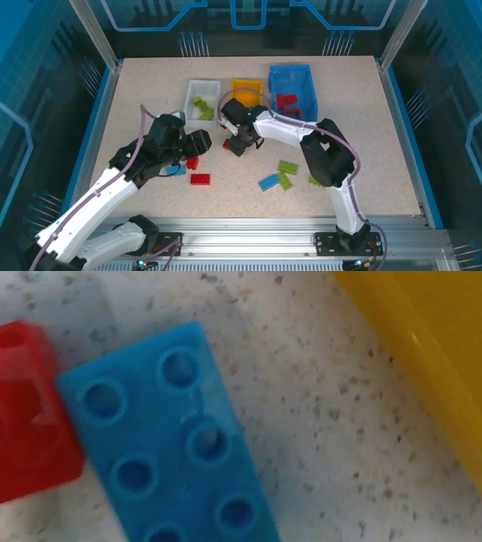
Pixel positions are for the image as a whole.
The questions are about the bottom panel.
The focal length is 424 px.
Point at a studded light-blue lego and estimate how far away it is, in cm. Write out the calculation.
Location: (174, 485)
Opposite edges: (112, 505), (248, 451)
Span in the image = sqrt((248 - 112)**2 + (505 - 451)**2) = 146 px
Actual span ~ 3.1 cm
Depth = focal length * actual span / span in the image = 424 * 3.1 / 146 = 9.0 cm
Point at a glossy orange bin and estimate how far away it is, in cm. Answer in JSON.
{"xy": [416, 274], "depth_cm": 7.2}
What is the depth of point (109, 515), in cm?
10.8
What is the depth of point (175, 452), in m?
0.09
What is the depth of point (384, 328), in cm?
8.2
